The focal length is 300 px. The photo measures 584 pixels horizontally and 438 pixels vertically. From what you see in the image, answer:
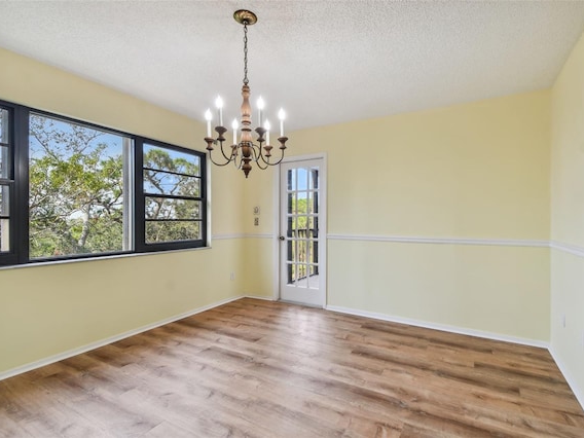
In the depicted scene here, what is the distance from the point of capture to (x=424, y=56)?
2.25m

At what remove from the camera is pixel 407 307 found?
342 cm

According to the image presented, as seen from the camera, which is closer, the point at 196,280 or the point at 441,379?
the point at 441,379

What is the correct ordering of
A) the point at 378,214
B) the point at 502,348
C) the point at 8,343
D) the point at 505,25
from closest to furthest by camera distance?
the point at 505,25
the point at 8,343
the point at 502,348
the point at 378,214

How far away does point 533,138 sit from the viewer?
2808 mm

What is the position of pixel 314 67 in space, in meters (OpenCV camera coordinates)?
(0.19, -1.26, 2.46)

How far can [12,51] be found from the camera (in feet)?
7.70

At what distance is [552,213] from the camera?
2688 millimetres

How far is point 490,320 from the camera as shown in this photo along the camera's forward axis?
2989 mm

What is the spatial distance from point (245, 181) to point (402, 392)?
3485mm

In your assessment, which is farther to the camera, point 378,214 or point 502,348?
point 378,214

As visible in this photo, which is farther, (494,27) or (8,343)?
(8,343)

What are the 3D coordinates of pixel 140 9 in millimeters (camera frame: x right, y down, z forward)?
(-921, -1275, 1846)

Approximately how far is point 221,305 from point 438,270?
9.27 feet

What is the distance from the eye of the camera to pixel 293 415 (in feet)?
5.99

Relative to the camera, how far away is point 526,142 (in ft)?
9.29

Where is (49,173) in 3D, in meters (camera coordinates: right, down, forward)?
(-2.09, -0.40, 2.65)

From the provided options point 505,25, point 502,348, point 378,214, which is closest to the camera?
point 505,25

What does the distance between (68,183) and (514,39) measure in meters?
3.78

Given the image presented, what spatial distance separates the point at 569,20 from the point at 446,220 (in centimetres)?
189

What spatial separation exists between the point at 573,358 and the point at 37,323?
411 cm

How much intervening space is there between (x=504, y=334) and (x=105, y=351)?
12.6ft

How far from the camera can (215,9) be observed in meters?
1.82
